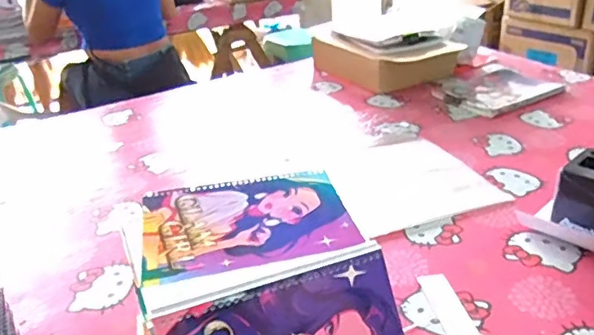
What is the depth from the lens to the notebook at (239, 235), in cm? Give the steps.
Opposite edges: (143, 243), (344, 205)
True size across the line of sight ≈ 19.9 cm
Size in the image = sqrt((344 - 143)^2 + (243 - 205)^2) = 205 px
Focal length ≈ 550 px
Distance from the camera = focal length * true size / size in the image = 550 * 19.9 / 205 = 53.4 cm
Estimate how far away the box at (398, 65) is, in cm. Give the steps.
Opposite edges: (313, 58), (454, 70)
True size across the line of sight ≈ 32.4 cm
Size in the image = sqrt((454 - 313)^2 + (70 - 58)^2) = 142 px
Distance from the camera = focal length * true size / size in the image = 550 * 32.4 / 142 = 125.5 cm
